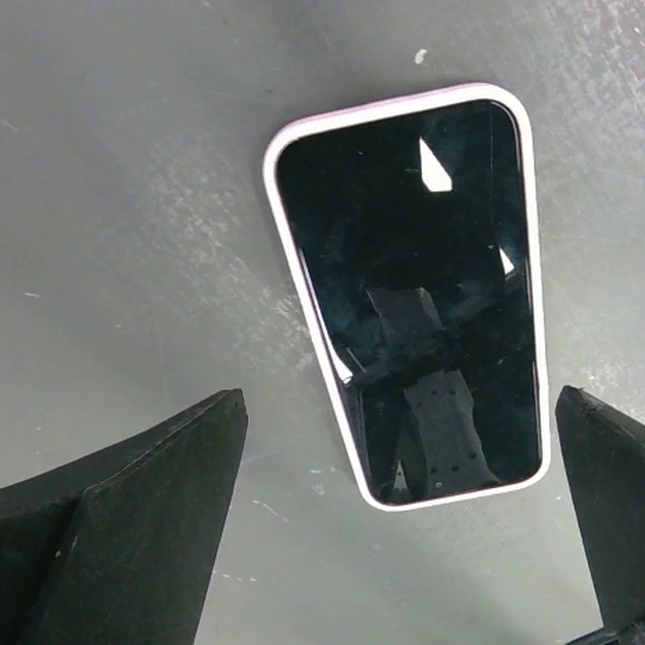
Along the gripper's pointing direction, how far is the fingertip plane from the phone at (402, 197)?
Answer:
About 55 millimetres.
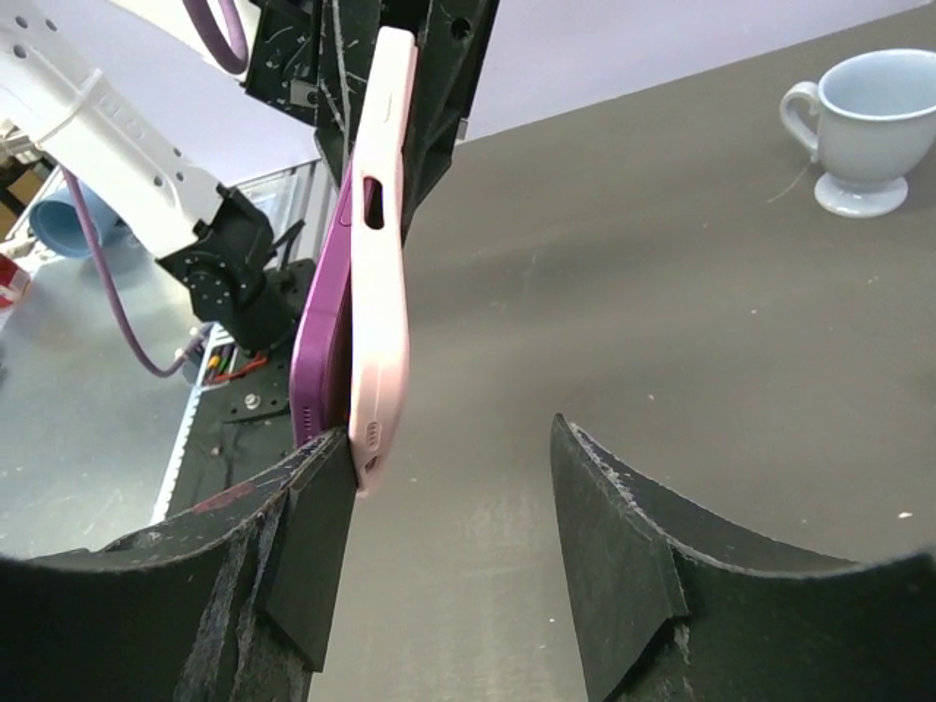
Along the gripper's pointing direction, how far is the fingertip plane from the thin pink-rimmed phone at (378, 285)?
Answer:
About 12 millimetres.
